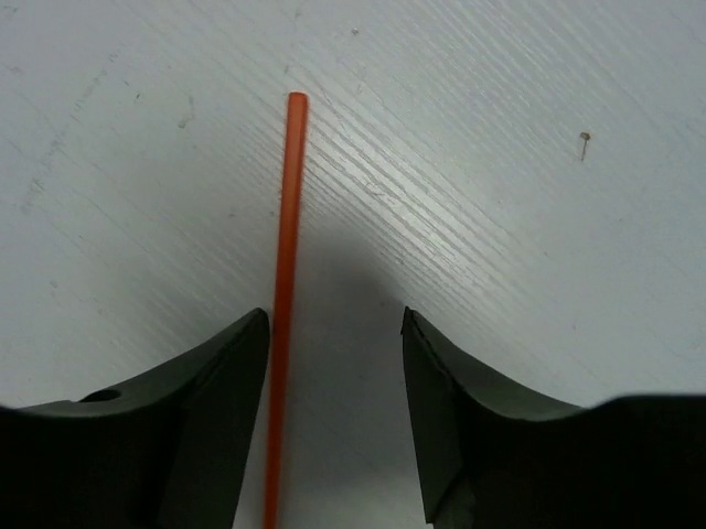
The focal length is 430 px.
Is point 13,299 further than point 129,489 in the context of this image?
Yes

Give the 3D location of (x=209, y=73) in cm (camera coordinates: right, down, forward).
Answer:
(-4.9, -6.7, 14.5)

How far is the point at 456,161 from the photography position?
15.0 cm

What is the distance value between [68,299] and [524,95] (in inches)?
6.89

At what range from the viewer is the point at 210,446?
8.5 cm

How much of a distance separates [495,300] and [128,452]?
0.129 meters

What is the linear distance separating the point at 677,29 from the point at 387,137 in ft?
0.349

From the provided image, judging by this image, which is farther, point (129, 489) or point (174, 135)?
point (174, 135)

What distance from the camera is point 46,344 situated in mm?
153

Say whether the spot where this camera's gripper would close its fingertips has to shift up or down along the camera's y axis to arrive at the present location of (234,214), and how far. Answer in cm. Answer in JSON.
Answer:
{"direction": "up", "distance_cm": 3.6}

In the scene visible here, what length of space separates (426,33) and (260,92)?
0.196 feet

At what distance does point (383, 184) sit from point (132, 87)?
3.60 inches

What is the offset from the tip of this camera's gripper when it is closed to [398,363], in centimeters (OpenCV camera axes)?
(2.3, 1.7, 0.7)

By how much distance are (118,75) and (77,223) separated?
0.053 metres

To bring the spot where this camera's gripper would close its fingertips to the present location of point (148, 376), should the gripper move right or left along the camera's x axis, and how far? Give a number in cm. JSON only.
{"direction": "left", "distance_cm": 3.5}

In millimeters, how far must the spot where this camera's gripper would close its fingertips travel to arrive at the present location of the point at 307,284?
16

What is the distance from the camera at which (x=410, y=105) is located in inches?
5.82

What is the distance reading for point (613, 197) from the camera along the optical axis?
152mm

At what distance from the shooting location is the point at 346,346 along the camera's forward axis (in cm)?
15.5

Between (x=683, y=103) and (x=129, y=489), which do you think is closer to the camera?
(x=129, y=489)

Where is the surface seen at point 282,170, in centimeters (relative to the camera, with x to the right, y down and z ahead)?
(-2.4, -3.5, 14.9)

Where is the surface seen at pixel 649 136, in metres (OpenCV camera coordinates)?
(0.104, -0.048, 0.150)

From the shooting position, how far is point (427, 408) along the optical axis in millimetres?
95

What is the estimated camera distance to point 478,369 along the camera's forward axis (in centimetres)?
9.3

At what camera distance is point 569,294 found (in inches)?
6.11
